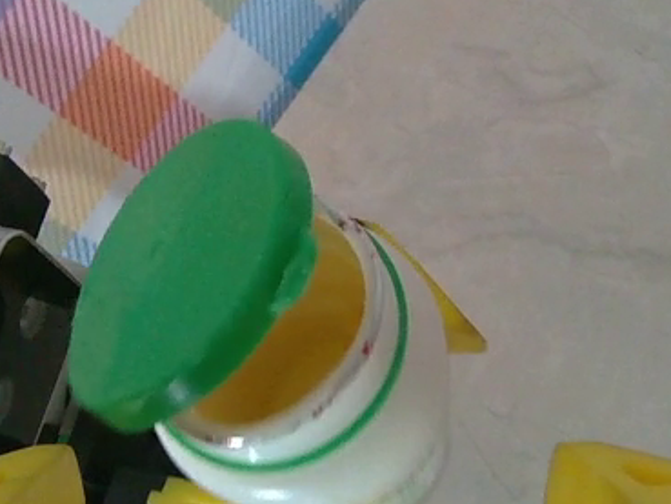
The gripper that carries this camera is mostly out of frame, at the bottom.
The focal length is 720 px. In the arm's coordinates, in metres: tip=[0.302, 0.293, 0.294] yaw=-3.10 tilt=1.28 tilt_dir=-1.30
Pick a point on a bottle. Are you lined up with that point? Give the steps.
Bottle: pixel (342, 437)
Spot straight below the gripper: (317, 481)
Offset right in the picture ≈ 0.000 m
Offset up in the picture ≈ 0.007 m
Picture right, in the arm's axes = (cos(yaw), sin(yaw)) = (cos(-3.10), sin(-3.10)) = (-0.999, -0.042)
Picture up, in the arm's axes = (-sin(yaw), cos(yaw)) = (0.042, -0.999)
Move = offset right × picture right + offset up × picture up = 0.000 × (-0.999, -0.042) + 0.007 × (0.042, -0.999) = (0.000, -0.007) m
Goal = tip + move = (0.302, 0.293) + (0.000, -0.007) = (0.302, 0.286) m
Length of the move = √(0.000² + (-0.007)²) = 0.007 m
Lined up (within 0.02 m)? 0.007 < 0.02, so yes
